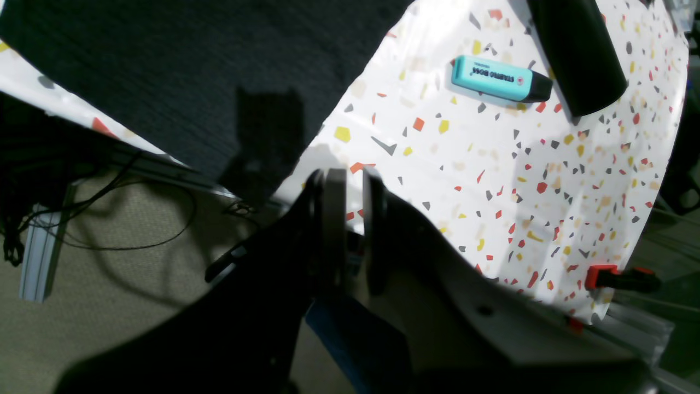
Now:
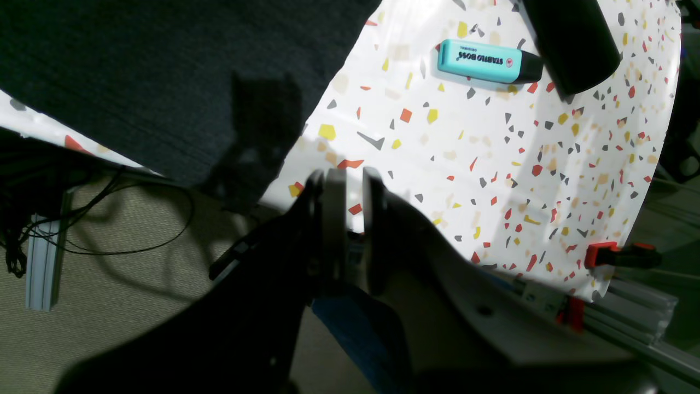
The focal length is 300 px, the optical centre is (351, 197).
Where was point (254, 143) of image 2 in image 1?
[272, 139]
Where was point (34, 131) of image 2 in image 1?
[61, 110]
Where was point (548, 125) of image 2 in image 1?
[554, 144]
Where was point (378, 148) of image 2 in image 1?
[390, 153]
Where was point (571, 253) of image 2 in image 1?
[572, 272]
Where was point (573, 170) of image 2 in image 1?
[577, 190]
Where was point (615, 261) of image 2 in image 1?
[615, 284]
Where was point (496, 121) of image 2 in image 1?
[505, 137]
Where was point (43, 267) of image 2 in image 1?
[40, 258]
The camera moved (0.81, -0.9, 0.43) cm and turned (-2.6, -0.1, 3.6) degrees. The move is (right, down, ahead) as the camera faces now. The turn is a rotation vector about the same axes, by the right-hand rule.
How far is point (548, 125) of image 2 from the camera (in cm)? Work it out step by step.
Same point in image 1: (554, 144)
Lens distortion: small
Without the rotation = (554, 144) rotated by (2.6, 0.1, -3.6) degrees = (553, 117)
Parallax in y = 117 - 125 = -8 px, too small to triangulate
Depth ≈ 31.2 cm
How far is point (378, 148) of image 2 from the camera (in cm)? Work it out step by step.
Same point in image 1: (390, 153)
Lens distortion: small
Without the rotation = (390, 153) rotated by (2.6, 0.1, -3.6) degrees = (388, 137)
Parallax in y = 137 - 148 = -11 px
Pixels from centre = 137 - 197 = -60 px
Depth = (focal length × move down - pixels from centre × move ahead) / parallax = (300 × (-0.9) - (-60) × 0.43) / (-11) = (-270 - (-25.8)) / (-11) = -244.2 / (-11) = 22.2 cm
